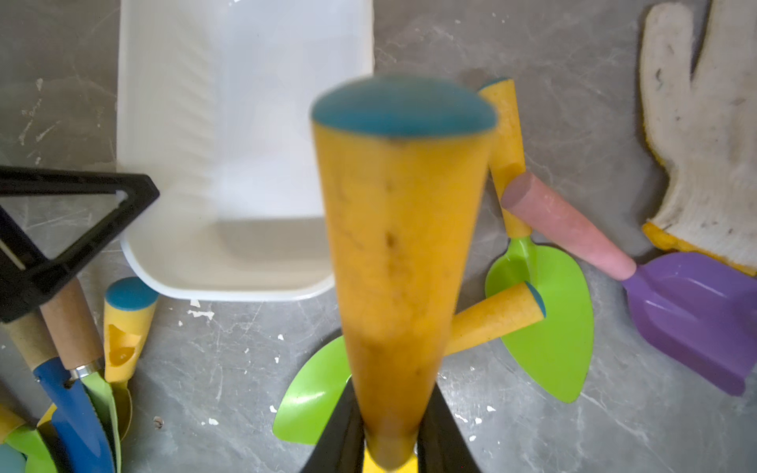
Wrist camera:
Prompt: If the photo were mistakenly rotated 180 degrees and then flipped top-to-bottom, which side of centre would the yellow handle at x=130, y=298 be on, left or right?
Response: Right.

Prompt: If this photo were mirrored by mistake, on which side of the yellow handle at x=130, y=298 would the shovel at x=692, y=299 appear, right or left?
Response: Left.

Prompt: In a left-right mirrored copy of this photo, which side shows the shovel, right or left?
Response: Left.

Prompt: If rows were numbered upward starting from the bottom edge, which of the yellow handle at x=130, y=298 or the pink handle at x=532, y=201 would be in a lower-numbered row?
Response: The yellow handle.

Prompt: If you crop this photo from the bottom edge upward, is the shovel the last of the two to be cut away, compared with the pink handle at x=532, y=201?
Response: No.

